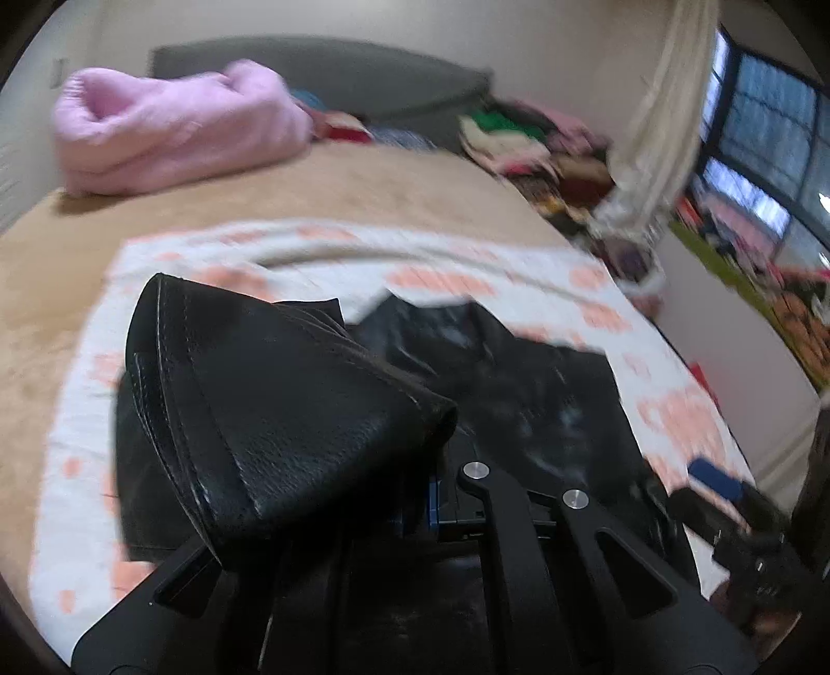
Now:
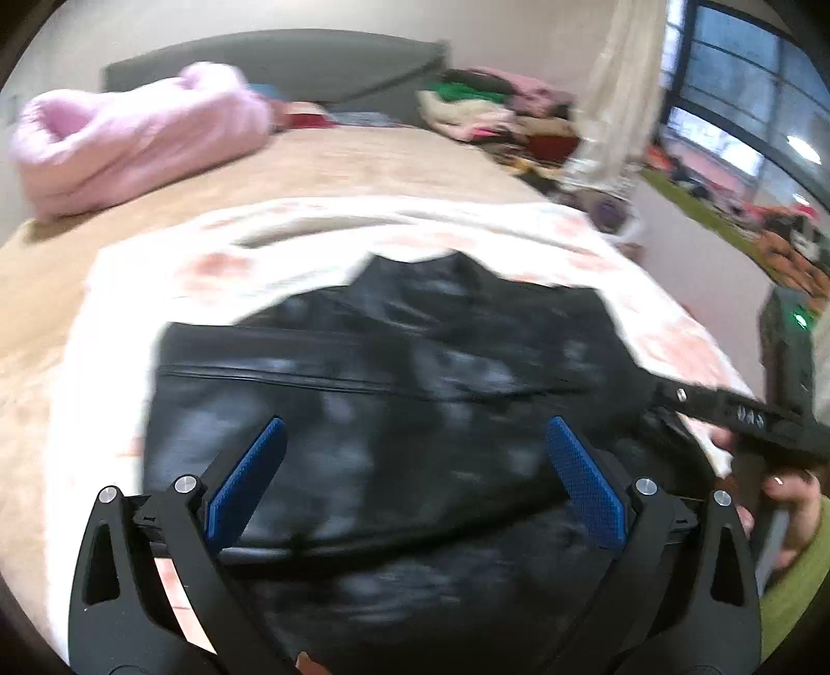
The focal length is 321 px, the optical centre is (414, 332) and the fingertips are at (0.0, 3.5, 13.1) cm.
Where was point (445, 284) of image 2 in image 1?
[453, 333]
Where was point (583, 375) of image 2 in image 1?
[574, 444]
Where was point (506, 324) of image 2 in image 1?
[507, 382]
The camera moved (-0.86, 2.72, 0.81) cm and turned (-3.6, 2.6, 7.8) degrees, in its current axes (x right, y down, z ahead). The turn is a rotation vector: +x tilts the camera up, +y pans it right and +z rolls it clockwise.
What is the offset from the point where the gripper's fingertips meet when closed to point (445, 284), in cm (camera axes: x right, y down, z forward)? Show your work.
Same point in image 1: (453, 333)
Lens distortion: small
Corrected for the turn = (453, 333) rotated by (3.6, -2.6, -7.8) degrees = (437, 309)
Parallax in y = 309 − 284 = 25 px
Pixels from centre = 309 − 332 = -23 px
Depth = (focal length × move down − pixels from centre × move ahead) ÷ parallax = (321 × 2.72 − (-23) × 0.81) ÷ 25 = (873.12 − (-18.63)) ÷ 25 = 891.75 ÷ 25 = 35.7 cm
Right of the camera = (x − centre x) × depth ÷ focal length = (445 − 414) × 35.7 ÷ 321 = 3.4 cm
Down from the camera = (y − centre y) × depth ÷ focal length = (284 − 332) × 35.7 ÷ 321 = -5.3 cm
Offset = (right, down, depth) − fingertips = (3.4, -5.3, 35.7) − (0.0, 3.5, 13.1) = (3.4, -8.8, 22.6) cm
Between the fingers? no
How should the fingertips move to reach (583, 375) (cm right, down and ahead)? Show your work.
Same point in image 1: (574, 444)
Lens distortion: too large to triangulate
Depth ≈ 27.3 cm
Right of the camera ≈ 16.1 cm
Down from the camera ≈ 4.1 cm
Offset = (right, down, depth) − fingertips = (16.1, 4.1, 27.3) − (0.0, 3.5, 13.1) = (16.1, 0.6, 14.2) cm
Between the fingers? no
